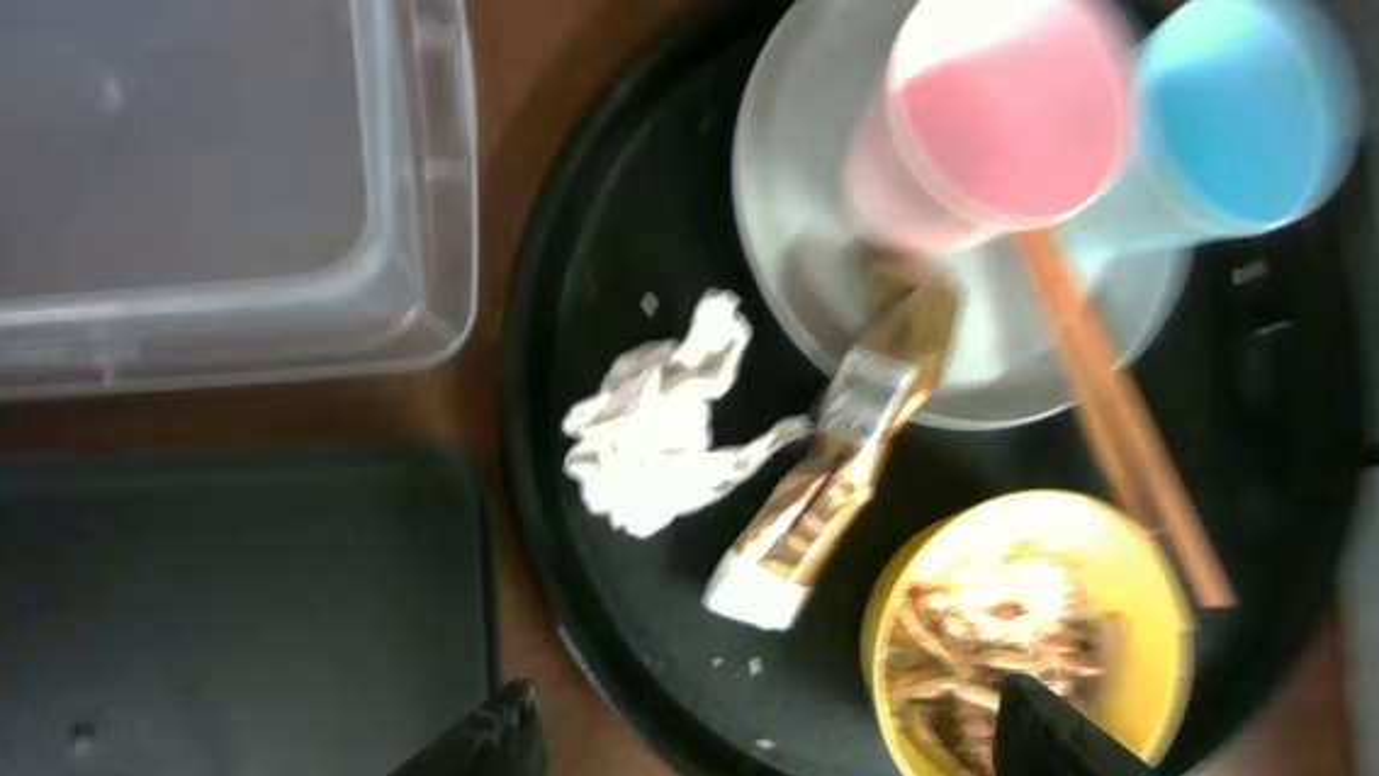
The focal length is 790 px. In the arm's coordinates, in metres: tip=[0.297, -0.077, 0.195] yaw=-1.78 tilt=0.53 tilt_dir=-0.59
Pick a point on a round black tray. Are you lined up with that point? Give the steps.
Round black tray: pixel (740, 696)
Spot straight below the gripper: (656, 546)
Gap right in the image ~ 0.033 m
Gap up in the image ~ -0.057 m
Image right, in the arm's axes = (cos(yaw), sin(yaw)) = (cos(-1.78), sin(-1.78)) = (-0.208, -0.978)
Image up, in the arm's axes = (-sin(yaw), cos(yaw)) = (0.978, -0.208)
Move = gap right * image right + gap up * image up = 0.033 * (-0.208, -0.978) + (-0.057) * (0.978, -0.208) = (-0.063, -0.020) m
Target = tip + move = (0.297, -0.077) + (-0.063, -0.020) = (0.234, -0.097) m
Distance to move = sqrt((-0.063)**2 + (-0.020)**2) = 0.066 m
Lined up (within 0.02 m)? 0.066 >= 0.02, so no
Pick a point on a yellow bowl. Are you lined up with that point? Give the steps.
Yellow bowl: pixel (1129, 585)
Spot straight below the gripper: (656, 546)
Gap right in the image ~ 0.177 m
Gap up in the image ~ -0.014 m
Image right, in the arm's axes = (cos(yaw), sin(yaw)) = (cos(-1.78), sin(-1.78)) = (-0.208, -0.978)
Image up, in the arm's axes = (-sin(yaw), cos(yaw)) = (0.978, -0.208)
Move = gap right * image right + gap up * image up = 0.177 * (-0.208, -0.978) + (-0.014) * (0.978, -0.208) = (-0.051, -0.170) m
Target = tip + move = (0.297, -0.077) + (-0.051, -0.170) = (0.246, -0.247) m
Distance to move = sqrt((-0.051)**2 + (-0.170)**2) = 0.177 m
Lined up (within 0.02 m)? 0.177 >= 0.02, so no
